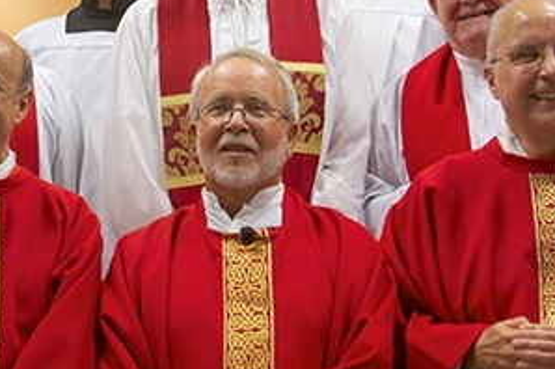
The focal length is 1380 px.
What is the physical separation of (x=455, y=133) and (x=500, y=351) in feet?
3.44

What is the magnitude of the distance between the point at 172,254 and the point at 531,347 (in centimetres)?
97

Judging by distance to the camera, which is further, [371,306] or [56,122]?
[56,122]

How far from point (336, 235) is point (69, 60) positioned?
245 centimetres

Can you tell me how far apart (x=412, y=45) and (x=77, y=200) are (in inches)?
82.1

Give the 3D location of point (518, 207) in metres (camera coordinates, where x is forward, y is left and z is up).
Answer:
(3.76, -0.65, -0.06)

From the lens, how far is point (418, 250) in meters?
3.79

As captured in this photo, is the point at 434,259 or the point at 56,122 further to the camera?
the point at 56,122

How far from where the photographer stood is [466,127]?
443cm

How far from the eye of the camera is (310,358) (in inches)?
143

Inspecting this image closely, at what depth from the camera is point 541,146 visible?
12.5 feet

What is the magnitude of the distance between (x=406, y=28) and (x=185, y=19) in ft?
4.28

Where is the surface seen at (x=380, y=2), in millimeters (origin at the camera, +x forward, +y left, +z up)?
(5780, -433, 761)

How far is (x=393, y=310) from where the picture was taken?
3.70 metres

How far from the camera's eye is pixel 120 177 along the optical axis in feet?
14.2

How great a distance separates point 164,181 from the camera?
440 cm

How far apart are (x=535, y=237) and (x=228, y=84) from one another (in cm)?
92

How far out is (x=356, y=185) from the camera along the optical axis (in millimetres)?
4395

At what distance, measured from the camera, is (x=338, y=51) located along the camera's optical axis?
15.2 ft

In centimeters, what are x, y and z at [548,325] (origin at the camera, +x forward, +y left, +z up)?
(358, -69, -35)
